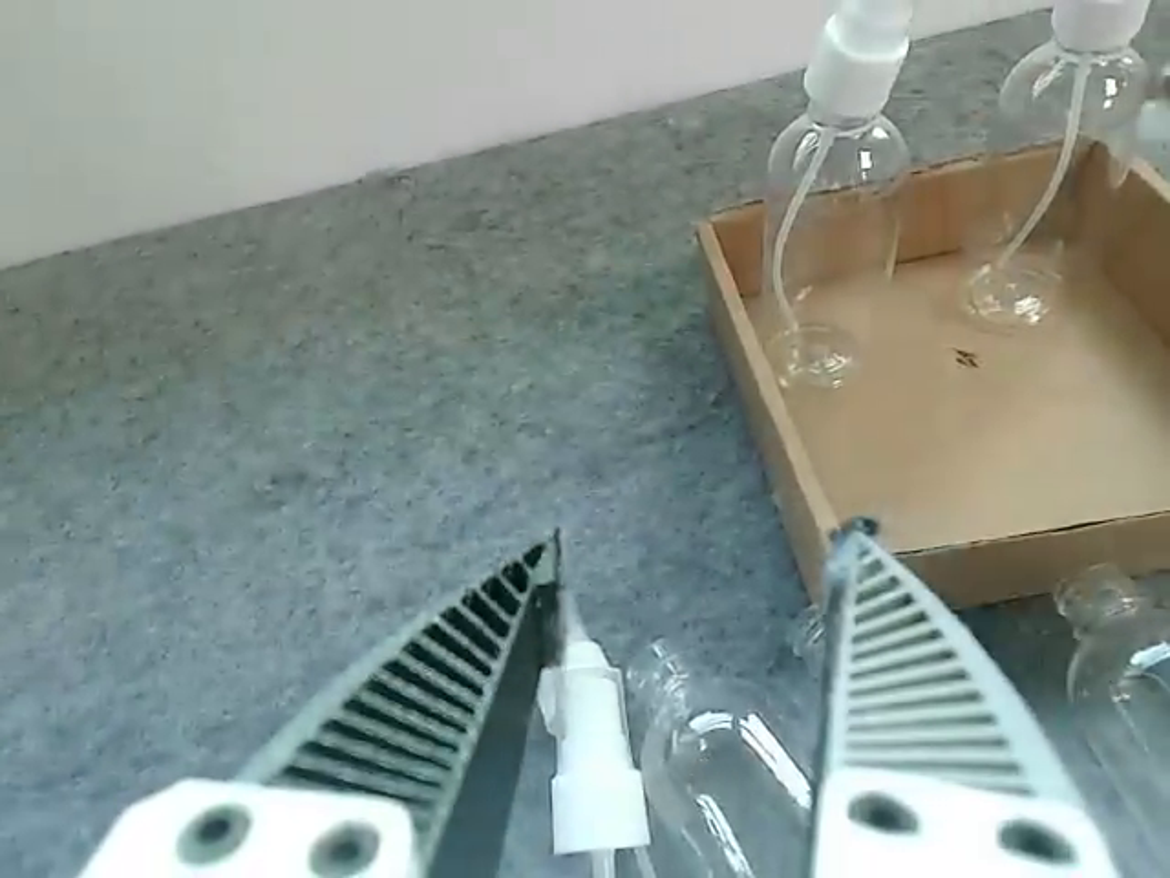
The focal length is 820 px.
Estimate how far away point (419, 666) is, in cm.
10.1
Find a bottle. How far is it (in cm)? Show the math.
Position in the image: (838, 163)
Edge pixels: (766, 184), (891, 196)
Size in pixels = √((891 - 766)² + (196 - 184)²) = 126 px
True size ≈ 3.6 cm
Depth = focal length · true size / size in pixels = 820 · 3.6 / 126 = 23.4 cm
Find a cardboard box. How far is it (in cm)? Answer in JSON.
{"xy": [1006, 456], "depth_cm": 27.0}
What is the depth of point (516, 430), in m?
0.308
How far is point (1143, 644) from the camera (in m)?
0.227
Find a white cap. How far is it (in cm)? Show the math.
Position in the image: (863, 44)
Edge pixels: (822, 35), (899, 68)
Size in pixels = √((899 - 822)² + (68 - 35)²) = 84 px
True size ≈ 2.1 cm
Depth = focal length · true size / size in pixels = 820 · 2.1 / 84 = 20.5 cm
